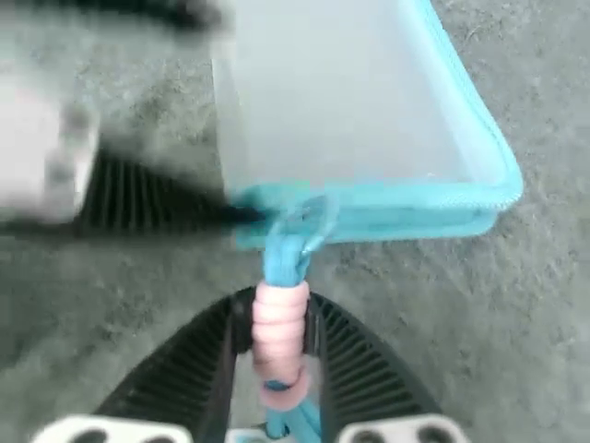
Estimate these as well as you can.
* **depth of the spot at pixel [132, 338]:** 199 mm.
* **depth of the spot at pixel [81, 279]:** 200 mm.
* **depth of the spot at pixel [541, 379]:** 226 mm.
* **depth of the spot at pixel [574, 29]:** 285 mm.
* **depth of the spot at pixel [553, 391]:** 226 mm.
* **depth of the spot at pixel [175, 232]:** 111 mm.
* **the spot at pixel [114, 329]–the spot at pixel [132, 338] distance:** 9 mm.
* **camera range to the spot at pixel [114, 329]:** 199 mm.
